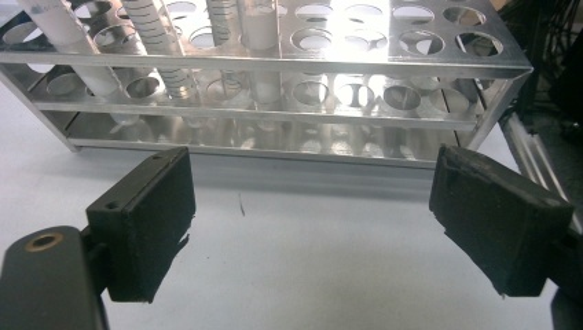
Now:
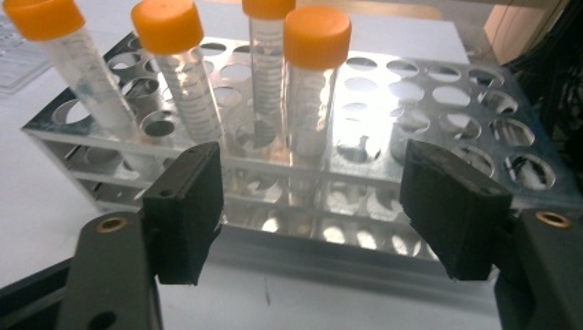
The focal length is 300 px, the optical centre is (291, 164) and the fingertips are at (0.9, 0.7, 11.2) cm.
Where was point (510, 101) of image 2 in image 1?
out of view
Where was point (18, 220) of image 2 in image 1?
out of view
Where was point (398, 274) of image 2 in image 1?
[373, 179]
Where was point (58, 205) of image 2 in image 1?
[30, 150]
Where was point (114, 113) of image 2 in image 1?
[65, 25]
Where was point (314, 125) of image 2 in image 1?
[263, 9]
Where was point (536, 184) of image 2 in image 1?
[486, 54]
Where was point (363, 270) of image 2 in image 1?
[339, 178]
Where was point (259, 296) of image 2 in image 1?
[233, 209]
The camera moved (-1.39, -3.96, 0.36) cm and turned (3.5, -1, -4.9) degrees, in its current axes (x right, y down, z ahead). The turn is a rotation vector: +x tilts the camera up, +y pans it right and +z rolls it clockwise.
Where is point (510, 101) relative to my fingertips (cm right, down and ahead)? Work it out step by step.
Same point in image 1: out of view, so can't triangulate
Depth ≈ 15.7 cm
Right of the camera ≈ 11.6 cm
Down from the camera ≈ -3.4 cm
From the fingertips = (right, down, depth) - fingertips = (11.6, -3.4, 15.7) - (0.9, 0.7, 11.2) = (10.7, -4.1, 4.5) cm
Between the fingers? no
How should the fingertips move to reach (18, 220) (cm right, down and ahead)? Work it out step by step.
Same point in image 1: out of view, so can't triangulate
Depth ≈ 19.0 cm
Right of the camera = (x - centre x) * depth / focal length = (18 - 291) * 19.0 / 300 = -17.3 cm
Down from the camera = (y - centre y) * depth / focal length = (220 - 164) * 19.0 / 300 = 3.5 cm
From the fingertips = (right, down, depth) - fingertips = (-17.3, 3.5, 19.0) - (0.9, 0.7, 11.2) = (-18.2, 2.8, 7.8) cm
Between the fingers? no
